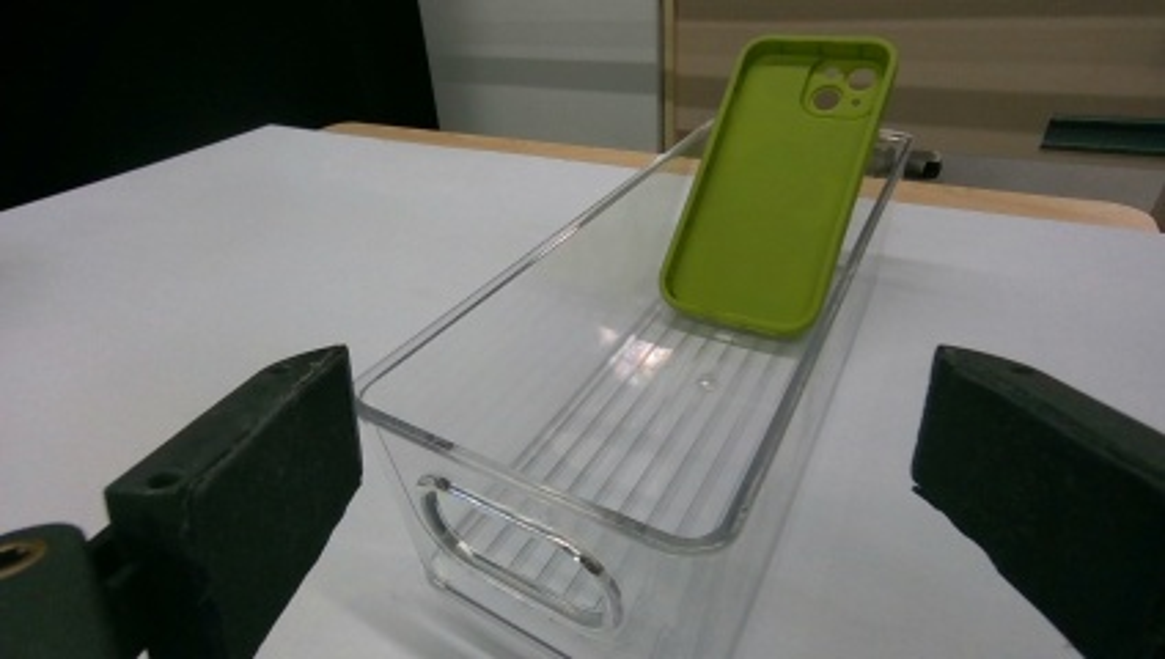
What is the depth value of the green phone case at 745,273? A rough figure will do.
Around 0.28 meters
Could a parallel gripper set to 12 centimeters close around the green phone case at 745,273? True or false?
True
